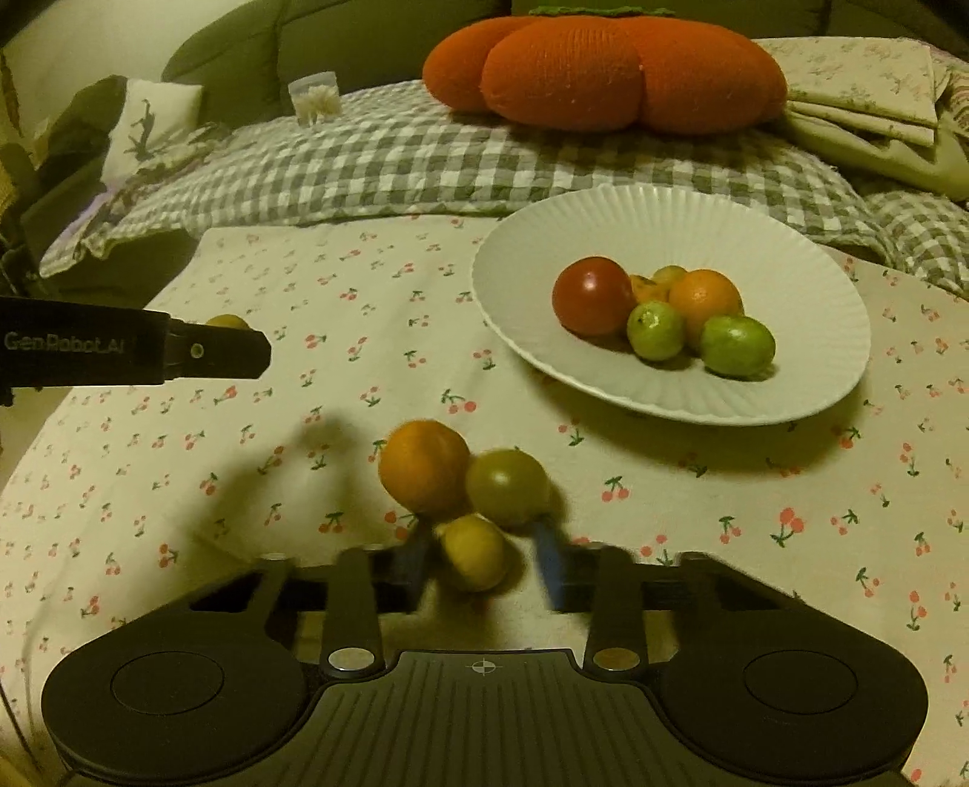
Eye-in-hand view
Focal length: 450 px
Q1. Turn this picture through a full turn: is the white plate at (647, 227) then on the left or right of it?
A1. right

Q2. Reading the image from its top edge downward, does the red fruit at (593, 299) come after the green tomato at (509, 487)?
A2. no

